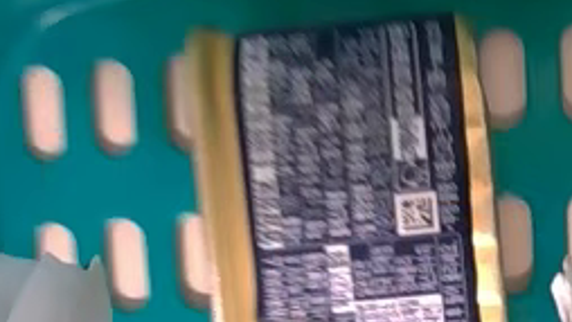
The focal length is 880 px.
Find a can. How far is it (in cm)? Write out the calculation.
Pixel: (365, 273)
Edges: (219, 289), (499, 258)
Apparent size = √((499 − 219)² + (289 − 258)²) = 282 px
Actual size ≈ 4.9 cm
Distance = focal length × actual size / apparent size = 880 × 4.9 / 282 = 15.3 cm
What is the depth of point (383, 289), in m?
0.152
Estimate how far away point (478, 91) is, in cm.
15.1
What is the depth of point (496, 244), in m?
0.151
